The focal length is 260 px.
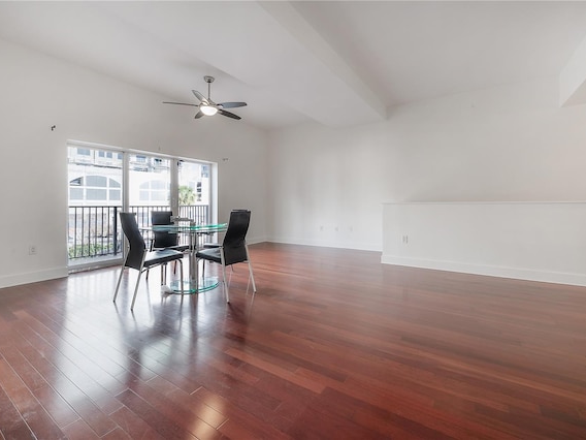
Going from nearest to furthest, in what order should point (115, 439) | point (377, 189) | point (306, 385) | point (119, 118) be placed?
point (115, 439) < point (306, 385) < point (119, 118) < point (377, 189)

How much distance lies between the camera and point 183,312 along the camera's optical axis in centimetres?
261

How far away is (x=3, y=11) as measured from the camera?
2.97m

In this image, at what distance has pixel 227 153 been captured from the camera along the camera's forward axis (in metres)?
6.45

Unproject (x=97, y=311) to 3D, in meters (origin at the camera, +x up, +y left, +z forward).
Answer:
(-0.88, 1.88, 2.65)

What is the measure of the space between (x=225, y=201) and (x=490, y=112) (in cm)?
567

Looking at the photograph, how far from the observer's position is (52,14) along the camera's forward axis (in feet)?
9.80

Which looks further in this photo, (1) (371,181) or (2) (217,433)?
(1) (371,181)

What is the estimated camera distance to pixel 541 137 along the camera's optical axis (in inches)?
164

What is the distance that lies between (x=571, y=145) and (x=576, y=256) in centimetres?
192

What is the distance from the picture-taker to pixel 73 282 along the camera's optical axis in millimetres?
3708

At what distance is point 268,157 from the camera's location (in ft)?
25.0

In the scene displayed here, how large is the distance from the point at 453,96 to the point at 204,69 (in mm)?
4433

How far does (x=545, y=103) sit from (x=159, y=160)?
6.87 metres

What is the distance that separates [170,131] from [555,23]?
586cm

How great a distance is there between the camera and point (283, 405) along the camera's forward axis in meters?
1.36

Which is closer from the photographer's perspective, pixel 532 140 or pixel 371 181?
pixel 532 140

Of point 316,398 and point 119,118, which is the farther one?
point 119,118

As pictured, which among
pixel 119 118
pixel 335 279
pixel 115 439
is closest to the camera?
pixel 115 439

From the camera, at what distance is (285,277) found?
3.82m

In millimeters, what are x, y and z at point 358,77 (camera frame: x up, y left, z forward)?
(2311, -1078, 4268)

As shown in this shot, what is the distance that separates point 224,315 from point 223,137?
4854 millimetres

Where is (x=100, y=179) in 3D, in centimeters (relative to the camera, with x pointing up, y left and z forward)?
(69, 325, 464)
